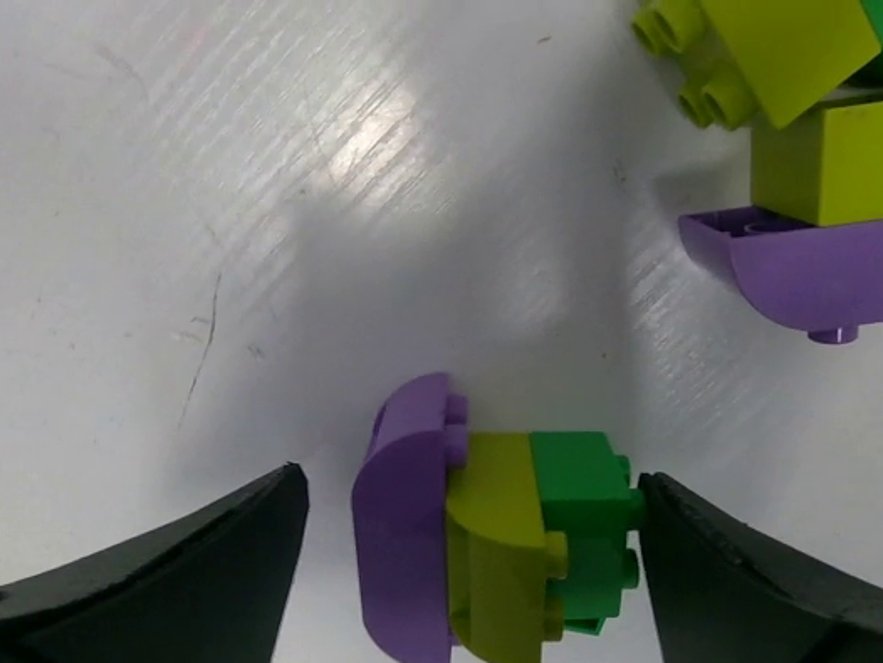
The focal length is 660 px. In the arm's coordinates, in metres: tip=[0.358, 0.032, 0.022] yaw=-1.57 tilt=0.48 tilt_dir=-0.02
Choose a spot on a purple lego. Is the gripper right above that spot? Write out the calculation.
Purple lego: pixel (418, 432)
Where the gripper would land: (470, 485)
Gap right in the picture: about -0.010 m
Gap up in the picture: about 0.021 m
Picture right, in the arm's axes = (cos(yaw), sin(yaw)) = (cos(-1.57), sin(-1.57)) = (0.001, -1.000)
Picture up, in the arm's axes = (-sin(yaw), cos(yaw)) = (1.000, 0.001)
Move = gap right * picture right + gap up * picture up = -0.010 * (0.001, -1.000) + 0.021 * (1.000, 0.001) = (0.021, 0.010) m
New position = tip + move = (0.358, 0.032) + (0.021, 0.010) = (0.379, 0.042) m
Distance to move = sqrt(0.021^2 + 0.010^2) = 0.023 m
Lined up (within 0.02 m)? 0.023 >= 0.02, so no
